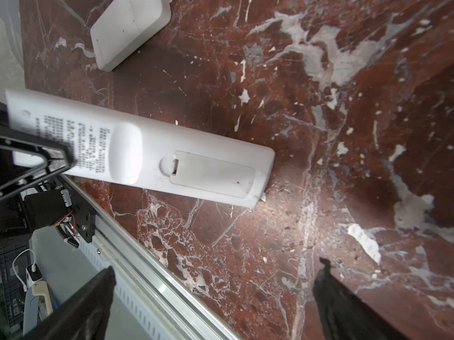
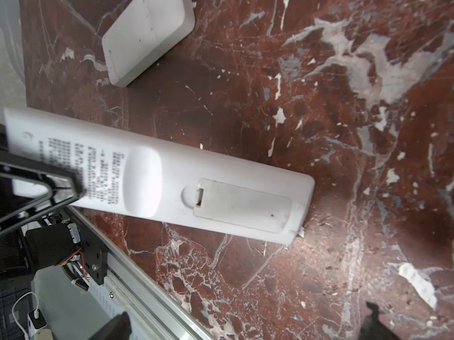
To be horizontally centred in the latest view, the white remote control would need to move right.
